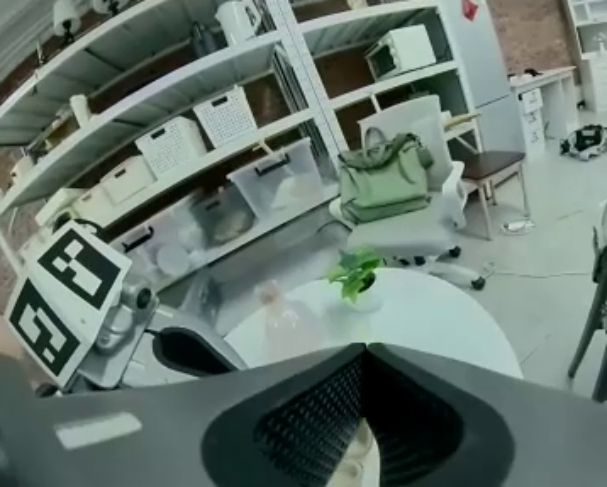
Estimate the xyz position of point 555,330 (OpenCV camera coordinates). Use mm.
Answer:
(896, 353, 638)

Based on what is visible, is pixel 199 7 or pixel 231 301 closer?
pixel 199 7

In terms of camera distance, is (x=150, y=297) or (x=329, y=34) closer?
(x=150, y=297)

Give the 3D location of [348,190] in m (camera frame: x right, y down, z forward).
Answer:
(0.205, -0.247, 1.176)

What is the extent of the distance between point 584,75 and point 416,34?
3.09 m

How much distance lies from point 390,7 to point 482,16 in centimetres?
79.2

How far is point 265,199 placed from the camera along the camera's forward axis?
1285 millimetres

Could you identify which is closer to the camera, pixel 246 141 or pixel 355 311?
pixel 355 311

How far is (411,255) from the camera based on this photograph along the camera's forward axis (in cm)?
93.4

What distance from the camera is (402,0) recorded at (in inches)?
60.31

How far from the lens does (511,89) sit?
4.385ft

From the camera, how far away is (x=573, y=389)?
468 mm

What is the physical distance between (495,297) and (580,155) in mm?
1609

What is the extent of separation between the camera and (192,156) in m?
1.19

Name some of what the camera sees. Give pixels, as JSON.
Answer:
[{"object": "case", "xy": [336, 472]}]

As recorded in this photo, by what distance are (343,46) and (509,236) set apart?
5.722 feet

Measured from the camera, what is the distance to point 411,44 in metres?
1.13

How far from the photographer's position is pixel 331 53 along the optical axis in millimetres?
1597
